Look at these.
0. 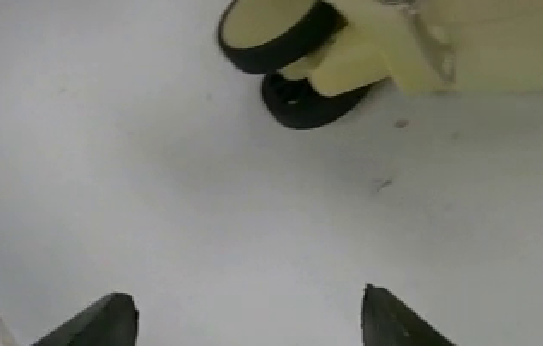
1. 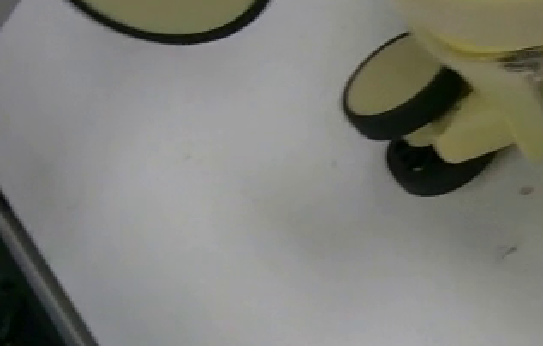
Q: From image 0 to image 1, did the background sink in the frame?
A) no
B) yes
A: B
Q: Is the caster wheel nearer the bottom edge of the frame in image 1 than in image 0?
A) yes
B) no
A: A
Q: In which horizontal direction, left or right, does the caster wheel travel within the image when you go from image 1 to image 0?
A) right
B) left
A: B
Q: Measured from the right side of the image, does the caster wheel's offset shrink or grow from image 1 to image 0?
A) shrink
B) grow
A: B
